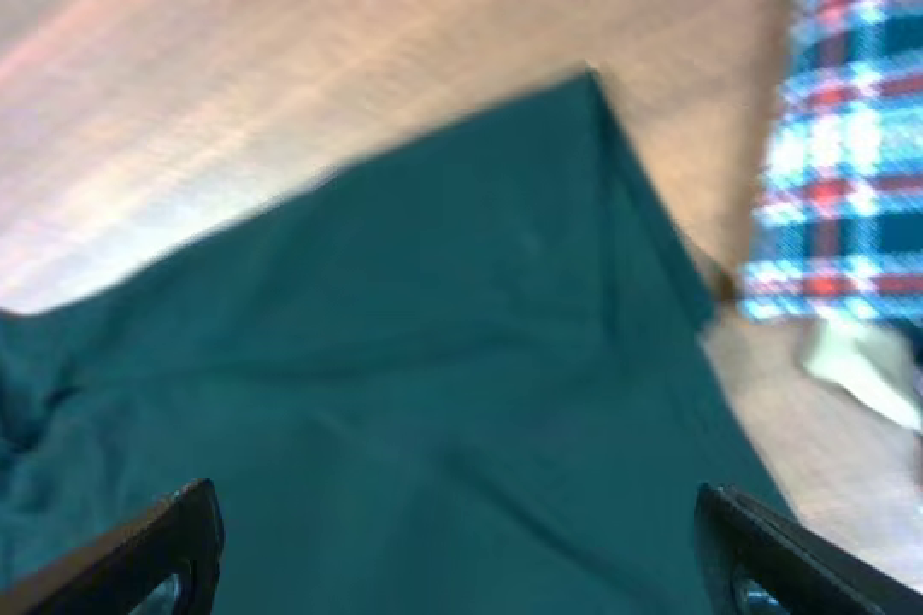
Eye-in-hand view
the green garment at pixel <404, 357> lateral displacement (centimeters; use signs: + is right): -3.5
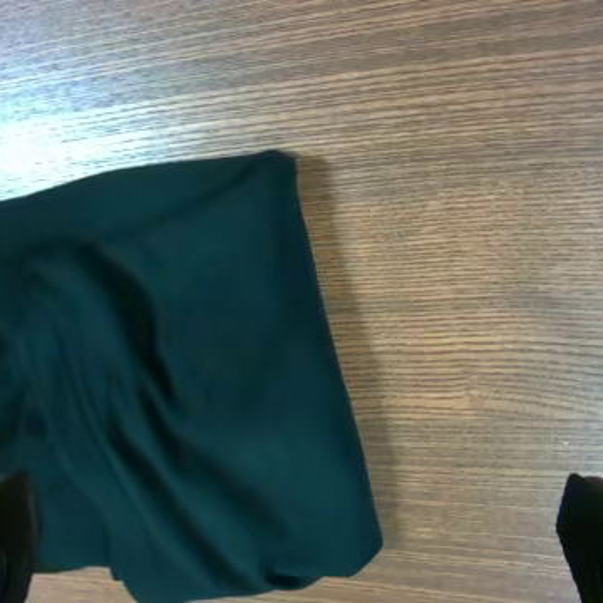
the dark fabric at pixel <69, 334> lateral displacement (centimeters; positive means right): -11.6
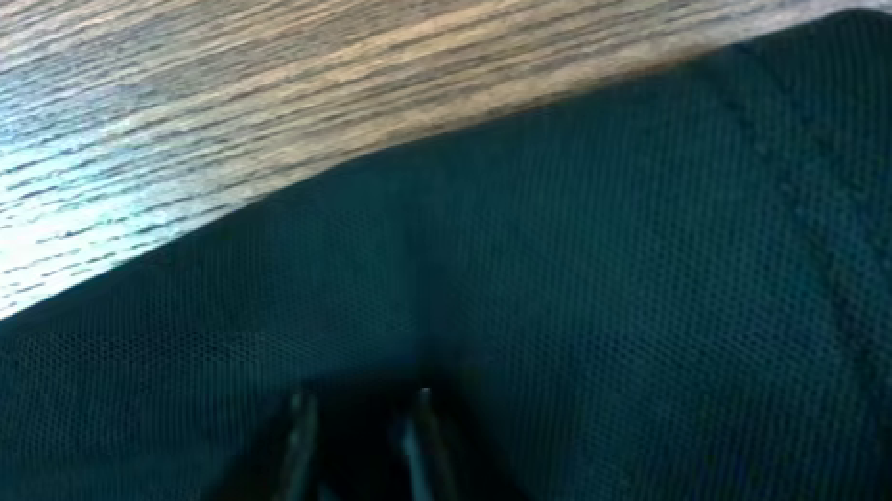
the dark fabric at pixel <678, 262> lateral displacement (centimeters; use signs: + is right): +3.9
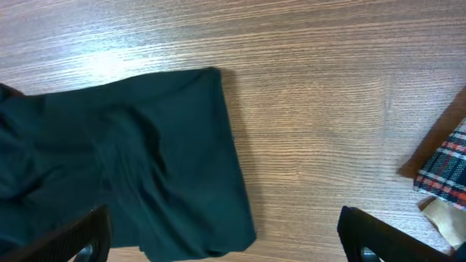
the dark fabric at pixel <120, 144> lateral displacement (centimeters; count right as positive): -12.1
